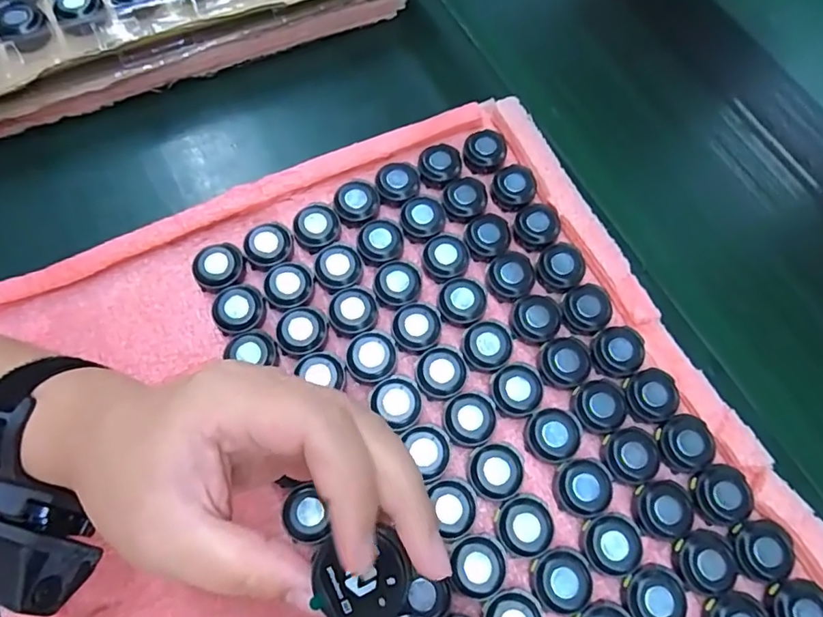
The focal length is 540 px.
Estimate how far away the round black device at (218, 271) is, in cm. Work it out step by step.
Opposite edges: (191, 267), (245, 267)
Actual span ≈ 3.3 cm
Span in the image = 245 - 191 = 54 px
Depth = focal length × actual span / span in the image = 540 × 3.3 / 54 = 33.0 cm
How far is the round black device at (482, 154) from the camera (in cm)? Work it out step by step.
Opposite edges: (485, 129), (485, 173)
Actual span ≈ 3.0 cm
Span in the image = 173 - 129 = 44 px
Depth = focal length × actual span / span in the image = 540 × 3.0 / 44 = 36.8 cm
